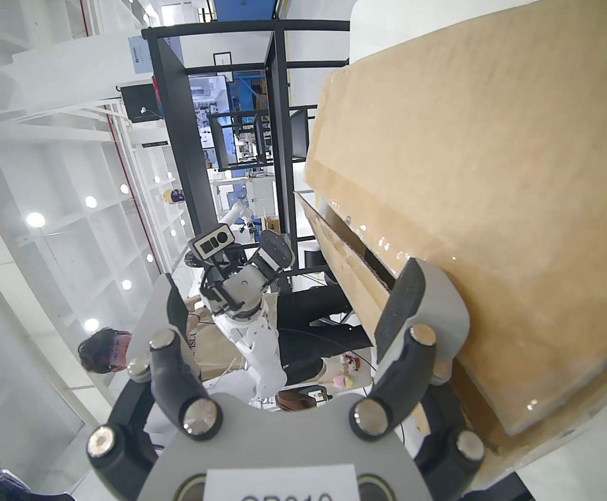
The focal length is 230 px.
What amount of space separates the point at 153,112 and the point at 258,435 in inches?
164.84

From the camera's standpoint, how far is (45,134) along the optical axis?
11.043 feet

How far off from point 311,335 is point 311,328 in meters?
0.032

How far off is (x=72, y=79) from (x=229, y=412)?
4.738 m

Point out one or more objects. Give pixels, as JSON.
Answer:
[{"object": "box", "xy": [465, 181]}]

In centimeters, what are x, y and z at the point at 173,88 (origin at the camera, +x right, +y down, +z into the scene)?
(-35.6, -48.4, 64.8)

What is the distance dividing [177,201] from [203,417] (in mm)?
958

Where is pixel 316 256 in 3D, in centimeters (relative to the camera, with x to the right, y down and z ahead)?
(12.1, 3.7, 132.8)

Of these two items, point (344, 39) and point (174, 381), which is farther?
point (344, 39)

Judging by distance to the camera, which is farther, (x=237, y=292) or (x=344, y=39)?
(x=344, y=39)

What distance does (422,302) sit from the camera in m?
0.078

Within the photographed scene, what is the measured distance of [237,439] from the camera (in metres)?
0.061

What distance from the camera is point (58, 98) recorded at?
289.5 cm

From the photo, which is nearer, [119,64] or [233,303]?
[233,303]

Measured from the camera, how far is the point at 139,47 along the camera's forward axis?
2.765 metres

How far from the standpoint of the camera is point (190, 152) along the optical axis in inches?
29.12

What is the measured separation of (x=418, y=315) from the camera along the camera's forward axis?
76mm

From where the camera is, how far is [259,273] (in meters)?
0.340
